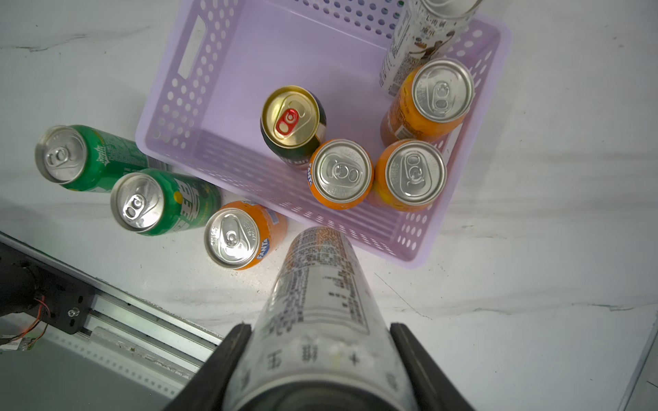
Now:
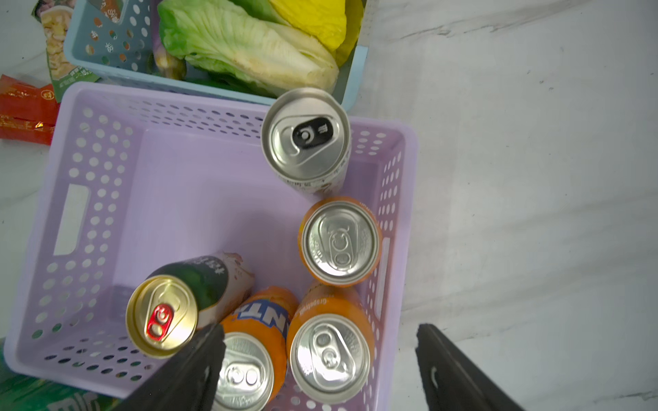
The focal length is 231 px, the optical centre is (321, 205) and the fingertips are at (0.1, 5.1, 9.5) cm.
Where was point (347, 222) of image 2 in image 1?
[451, 78]
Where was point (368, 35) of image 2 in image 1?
out of view
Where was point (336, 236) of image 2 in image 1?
[440, 86]
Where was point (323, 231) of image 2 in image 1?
[430, 81]
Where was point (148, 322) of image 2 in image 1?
[277, 121]
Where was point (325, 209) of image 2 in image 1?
[436, 63]
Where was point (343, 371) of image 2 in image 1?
[422, 187]
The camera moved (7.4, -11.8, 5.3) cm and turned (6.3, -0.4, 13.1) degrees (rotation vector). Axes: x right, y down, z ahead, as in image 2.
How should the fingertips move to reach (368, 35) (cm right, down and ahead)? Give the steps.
Same point in image 1: out of view, so can't triangulate
Estimated depth ≈ 20.7 cm
Right of the camera ≈ 4.3 cm
Down from the camera ≈ -14.3 cm
From the fingertips = (right, down, depth) - fingertips = (4.3, -14.3, 20.7) - (0.1, 5.1, 9.5) = (4.2, -19.4, 11.2) cm
Between the fingers? no
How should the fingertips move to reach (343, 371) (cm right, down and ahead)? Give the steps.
Same point in image 1: (422, 187)
Lens distortion: small
With the camera's turn undone = (422, 187) rotated by (-6.3, 0.4, -13.1) degrees = (419, 190)
Shift in y = 190 - 371 = -181 px
Pixels from centre = 190 - 205 = -15 px
Depth = (focal length × move down - pixels from centre × move ahead) / shift = (231 × (-11.8) - (-15) × 5.3) / (-181) = (-2725.8 - (-79.5)) / (-181) = -2646.3 / (-181) = 14.6 cm
Right of the camera ≈ 1.4 cm
Down from the camera ≈ 9.8 cm
From the fingertips = (right, down, depth) - fingertips = (1.4, 9.8, 14.6) - (0.1, 5.1, 9.5) = (1.3, 4.7, 5.1) cm
Between the fingers? no
